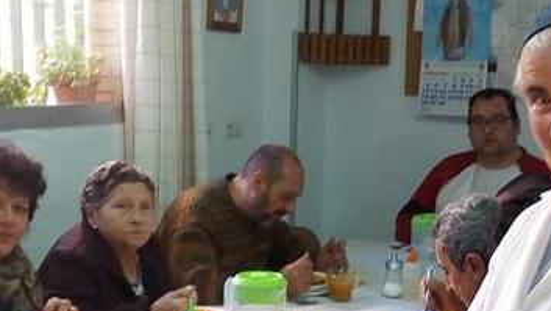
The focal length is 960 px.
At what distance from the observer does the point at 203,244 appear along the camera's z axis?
3073 mm

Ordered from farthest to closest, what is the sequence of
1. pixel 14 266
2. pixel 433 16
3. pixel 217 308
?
1. pixel 433 16
2. pixel 217 308
3. pixel 14 266

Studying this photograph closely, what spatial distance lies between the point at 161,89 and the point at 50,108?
45 cm

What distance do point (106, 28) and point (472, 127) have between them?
1.56m

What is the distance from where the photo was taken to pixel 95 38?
373 cm

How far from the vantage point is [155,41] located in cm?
364

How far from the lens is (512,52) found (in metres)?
4.80

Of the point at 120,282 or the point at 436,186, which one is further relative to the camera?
the point at 436,186

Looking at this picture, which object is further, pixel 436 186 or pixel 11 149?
pixel 436 186

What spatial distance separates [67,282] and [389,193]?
2.89 metres

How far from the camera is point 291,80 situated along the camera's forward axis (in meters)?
4.86

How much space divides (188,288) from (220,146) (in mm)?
1958

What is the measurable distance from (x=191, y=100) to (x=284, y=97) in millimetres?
1067

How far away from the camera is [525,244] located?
141 cm

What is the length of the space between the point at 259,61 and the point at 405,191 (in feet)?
3.48

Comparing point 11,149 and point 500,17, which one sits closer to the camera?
point 11,149

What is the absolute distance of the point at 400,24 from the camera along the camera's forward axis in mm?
5076

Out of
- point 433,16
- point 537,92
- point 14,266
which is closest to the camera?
point 537,92

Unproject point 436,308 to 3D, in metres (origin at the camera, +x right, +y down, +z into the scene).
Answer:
(0.44, 0.42, 2.60)

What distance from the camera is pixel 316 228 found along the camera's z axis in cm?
530

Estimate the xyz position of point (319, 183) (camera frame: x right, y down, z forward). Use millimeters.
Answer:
(239, 156, 5268)

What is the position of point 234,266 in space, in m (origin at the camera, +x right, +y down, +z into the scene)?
(-0.13, 0.37, 3.19)

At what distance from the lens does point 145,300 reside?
8.69 ft
